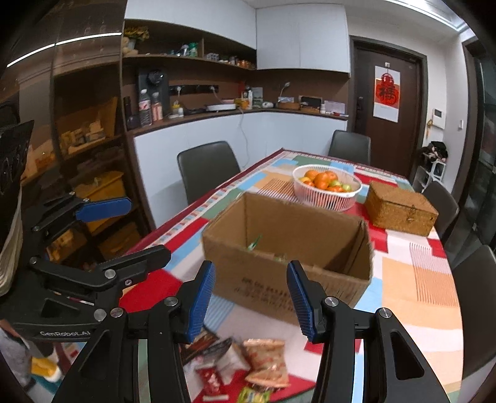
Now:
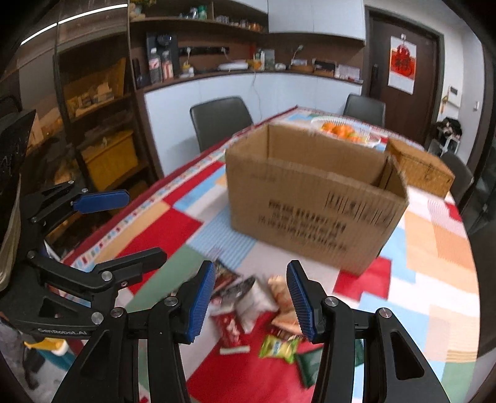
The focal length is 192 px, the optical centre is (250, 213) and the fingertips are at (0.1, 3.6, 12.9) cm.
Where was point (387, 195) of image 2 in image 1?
[348, 278]
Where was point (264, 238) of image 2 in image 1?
[241, 303]
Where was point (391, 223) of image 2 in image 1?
[355, 297]
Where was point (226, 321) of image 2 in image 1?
[207, 375]
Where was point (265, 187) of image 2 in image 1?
[237, 267]
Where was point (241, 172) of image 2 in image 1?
[216, 253]
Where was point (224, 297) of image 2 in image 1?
[205, 355]
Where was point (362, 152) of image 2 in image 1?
[336, 217]
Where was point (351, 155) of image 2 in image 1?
[325, 222]
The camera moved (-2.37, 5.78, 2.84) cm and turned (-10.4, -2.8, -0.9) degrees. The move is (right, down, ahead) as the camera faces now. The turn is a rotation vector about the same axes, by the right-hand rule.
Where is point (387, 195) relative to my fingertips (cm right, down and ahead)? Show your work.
Match in image 1: (348, 278)
Lens distortion: too large to triangulate
Depth by eye ≈ 15.8 cm
Right of the camera ≈ 14.0 cm
Down from the camera ≈ -1.9 cm
Offset = (right, down, depth) - fingertips = (14.0, -1.9, 15.8) - (0.1, 3.6, 12.9) = (13.9, -5.5, 2.9) cm
Between the fingers? no
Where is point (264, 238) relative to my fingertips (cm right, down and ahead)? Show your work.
Match in image 1: (241, 303)
Lens distortion: too large to triangulate
Depth by eye ≈ 29.9 cm
Right of the camera = (x - centre x) × depth / focal length = (264 - 250) × 29.9 / 192 = 2.2 cm
Down from the camera = (y - centre y) × depth / focal length = (238 - 213) × 29.9 / 192 = 3.9 cm
Offset = (right, down, depth) - fingertips = (2.2, 3.9, 29.9) - (0.1, 3.6, 12.9) = (2.1, 0.3, 17.0) cm
Between the fingers? no
